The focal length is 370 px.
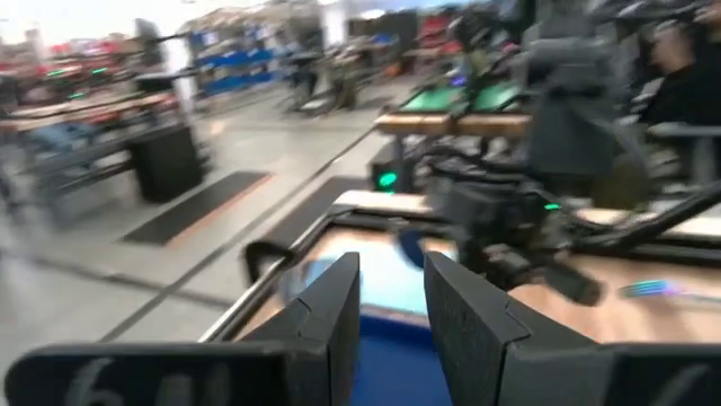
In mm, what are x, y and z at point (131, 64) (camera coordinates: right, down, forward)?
(-2284, -1388, 3560)

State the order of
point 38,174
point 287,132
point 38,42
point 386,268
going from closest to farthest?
point 386,268 < point 38,174 < point 38,42 < point 287,132

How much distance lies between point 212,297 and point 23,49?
343.0 centimetres

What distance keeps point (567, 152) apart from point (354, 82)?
5416mm

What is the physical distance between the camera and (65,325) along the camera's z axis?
1.791 meters

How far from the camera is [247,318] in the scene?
495 mm

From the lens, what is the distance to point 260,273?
0.607 meters

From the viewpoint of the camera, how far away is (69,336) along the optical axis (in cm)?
171.3

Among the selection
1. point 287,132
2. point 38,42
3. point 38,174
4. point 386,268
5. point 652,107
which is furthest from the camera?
point 287,132

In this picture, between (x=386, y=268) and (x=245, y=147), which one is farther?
(x=245, y=147)

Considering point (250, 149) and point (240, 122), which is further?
point (240, 122)

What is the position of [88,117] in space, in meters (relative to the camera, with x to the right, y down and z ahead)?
(-2.103, -0.673, 2.764)

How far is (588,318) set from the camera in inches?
18.33

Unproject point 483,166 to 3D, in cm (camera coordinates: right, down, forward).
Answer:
(11.6, -3.8, 35.0)

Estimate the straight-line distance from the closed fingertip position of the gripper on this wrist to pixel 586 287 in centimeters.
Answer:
23.6

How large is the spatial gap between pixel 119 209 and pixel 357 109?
3.552 meters

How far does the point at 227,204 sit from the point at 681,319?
2910 millimetres

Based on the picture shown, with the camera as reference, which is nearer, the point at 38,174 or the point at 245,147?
the point at 38,174

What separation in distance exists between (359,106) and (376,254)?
16.968 feet

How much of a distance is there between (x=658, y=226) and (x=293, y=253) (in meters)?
0.563

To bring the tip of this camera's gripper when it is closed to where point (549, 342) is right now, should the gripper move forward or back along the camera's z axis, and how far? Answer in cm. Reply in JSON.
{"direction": "back", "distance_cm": 5.1}

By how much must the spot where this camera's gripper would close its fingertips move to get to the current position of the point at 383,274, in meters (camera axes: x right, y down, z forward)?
(0.022, 0.089, 0.463)

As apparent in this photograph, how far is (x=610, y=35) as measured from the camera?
0.312 metres

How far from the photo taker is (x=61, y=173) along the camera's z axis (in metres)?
2.792

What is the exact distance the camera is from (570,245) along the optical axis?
0.587 metres

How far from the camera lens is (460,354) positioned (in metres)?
0.078

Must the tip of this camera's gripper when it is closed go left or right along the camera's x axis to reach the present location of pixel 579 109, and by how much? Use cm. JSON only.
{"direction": "right", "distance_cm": 15.0}
